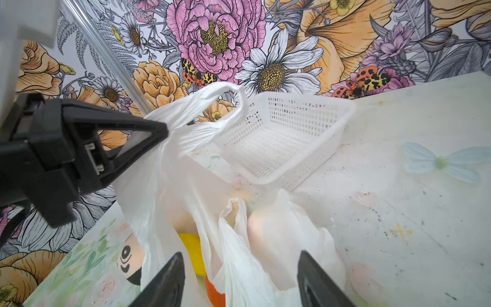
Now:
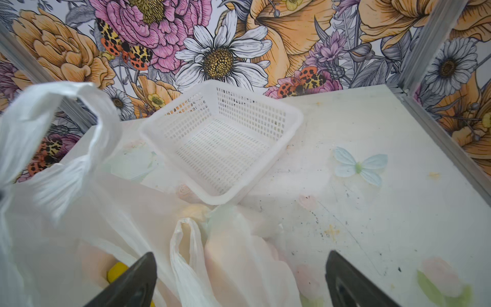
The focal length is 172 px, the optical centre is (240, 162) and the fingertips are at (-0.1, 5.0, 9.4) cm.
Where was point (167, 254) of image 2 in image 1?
[216, 218]
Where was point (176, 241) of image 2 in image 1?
[223, 211]
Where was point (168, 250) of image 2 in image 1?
[218, 215]
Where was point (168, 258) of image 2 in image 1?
[215, 222]
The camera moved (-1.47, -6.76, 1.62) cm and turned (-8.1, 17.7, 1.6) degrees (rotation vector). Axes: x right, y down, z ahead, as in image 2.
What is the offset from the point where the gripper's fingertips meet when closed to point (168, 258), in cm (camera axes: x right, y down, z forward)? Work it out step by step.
Same point in image 1: (215, 222)
Lens distortion: small
With the camera's turn undone = (215, 222) rotated by (8.1, -17.7, -1.6) degrees = (160, 202)
Parallax in y = 202 - 258 = -56 px
Pixels from centre = 202 - 162 = 40 px
Depth = (focal length × move down - pixels from centre × move ahead) / parallax = (172 × (-6.76) - 40 × 1.62) / (-56) = (-1162.72 - 64.8) / (-56) = -1227.52 / (-56) = 21.9 cm
Right of the camera ≈ -9.1 cm
Down from the camera ≈ 11.4 cm
From the fingertips = (right, down, depth) - fingertips = (-9.1, 11.4, 21.9) - (-0.1, 5.0, 9.4) = (-9.0, 6.4, 12.5) cm
Would the fingertips close on that exact spot? no
